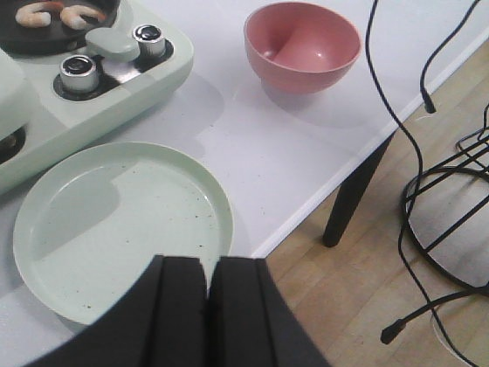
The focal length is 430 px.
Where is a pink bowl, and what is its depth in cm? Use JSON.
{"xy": [301, 45], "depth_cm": 54.5}
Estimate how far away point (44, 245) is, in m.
0.369
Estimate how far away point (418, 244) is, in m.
1.327
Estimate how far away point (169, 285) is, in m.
0.099
